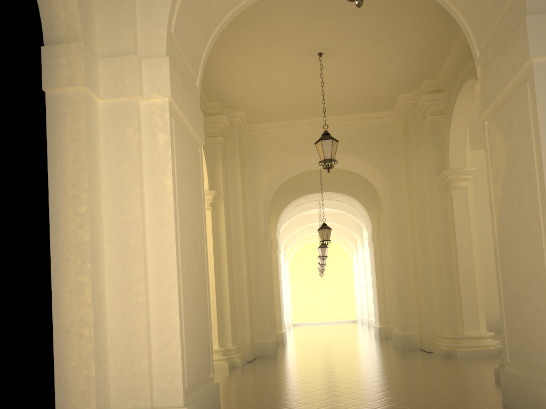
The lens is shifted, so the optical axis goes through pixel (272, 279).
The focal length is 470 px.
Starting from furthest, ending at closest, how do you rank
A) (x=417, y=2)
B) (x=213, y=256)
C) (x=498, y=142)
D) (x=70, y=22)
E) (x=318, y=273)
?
1. (x=318, y=273)
2. (x=213, y=256)
3. (x=417, y=2)
4. (x=498, y=142)
5. (x=70, y=22)

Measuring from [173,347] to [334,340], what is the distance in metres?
13.5

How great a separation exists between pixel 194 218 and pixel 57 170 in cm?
159

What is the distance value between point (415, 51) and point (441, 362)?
660cm

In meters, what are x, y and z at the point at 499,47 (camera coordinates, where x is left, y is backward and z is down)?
(-2.53, -5.22, -2.59)

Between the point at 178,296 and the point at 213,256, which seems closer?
the point at 178,296

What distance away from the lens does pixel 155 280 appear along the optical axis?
472cm

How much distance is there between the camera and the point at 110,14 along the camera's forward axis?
4835 millimetres

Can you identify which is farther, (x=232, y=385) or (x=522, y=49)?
(x=232, y=385)

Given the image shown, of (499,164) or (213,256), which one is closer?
(499,164)

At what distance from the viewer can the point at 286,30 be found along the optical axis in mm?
8879

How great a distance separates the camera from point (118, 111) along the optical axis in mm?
4763

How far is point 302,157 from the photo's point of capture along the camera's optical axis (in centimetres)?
1330

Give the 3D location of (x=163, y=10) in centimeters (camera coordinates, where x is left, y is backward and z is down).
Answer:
(114, -489, -281)

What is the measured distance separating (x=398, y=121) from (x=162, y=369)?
10.9 m

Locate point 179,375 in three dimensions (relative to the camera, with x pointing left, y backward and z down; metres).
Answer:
(0.93, -4.64, 0.96)

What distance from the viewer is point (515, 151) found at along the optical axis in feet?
16.4

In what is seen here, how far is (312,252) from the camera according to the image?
3982cm

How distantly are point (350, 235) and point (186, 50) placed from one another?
25.6m

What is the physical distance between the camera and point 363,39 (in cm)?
933

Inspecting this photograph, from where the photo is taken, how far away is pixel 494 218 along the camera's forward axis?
570 centimetres

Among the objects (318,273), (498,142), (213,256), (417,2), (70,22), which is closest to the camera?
(70,22)

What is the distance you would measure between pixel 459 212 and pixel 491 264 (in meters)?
7.30
